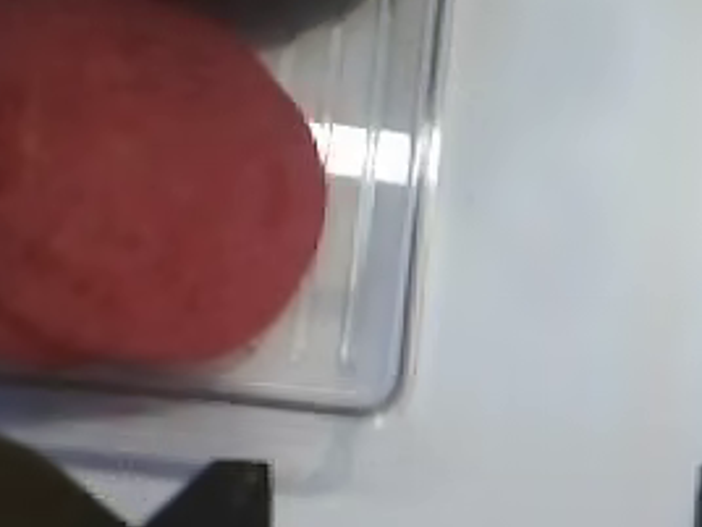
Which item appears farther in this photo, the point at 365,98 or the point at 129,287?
the point at 365,98

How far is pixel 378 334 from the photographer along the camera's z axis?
29.0 centimetres

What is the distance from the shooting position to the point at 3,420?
0.965ft

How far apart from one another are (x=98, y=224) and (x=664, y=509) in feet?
0.447

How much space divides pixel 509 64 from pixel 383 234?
0.165ft

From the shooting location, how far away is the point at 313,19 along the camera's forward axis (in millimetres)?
302

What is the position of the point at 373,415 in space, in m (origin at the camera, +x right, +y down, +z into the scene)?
(0.005, 0.034, 0.288)

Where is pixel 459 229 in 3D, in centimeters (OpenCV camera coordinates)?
(2.5, -0.8, 29.4)

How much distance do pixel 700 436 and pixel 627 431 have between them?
17mm

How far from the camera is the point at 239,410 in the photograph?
29.1 cm

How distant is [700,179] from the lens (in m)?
0.291

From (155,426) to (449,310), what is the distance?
2.77 inches

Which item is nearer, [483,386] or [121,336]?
[121,336]

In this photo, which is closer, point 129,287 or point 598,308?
point 129,287

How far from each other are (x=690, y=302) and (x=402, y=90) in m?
0.083

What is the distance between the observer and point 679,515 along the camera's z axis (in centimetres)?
27.8

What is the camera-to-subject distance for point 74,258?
0.262 m

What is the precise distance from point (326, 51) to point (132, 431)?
9.7 cm

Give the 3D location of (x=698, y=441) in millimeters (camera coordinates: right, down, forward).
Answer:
(78, 40, 281)

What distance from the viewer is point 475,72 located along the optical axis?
300 mm

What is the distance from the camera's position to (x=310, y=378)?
289 mm
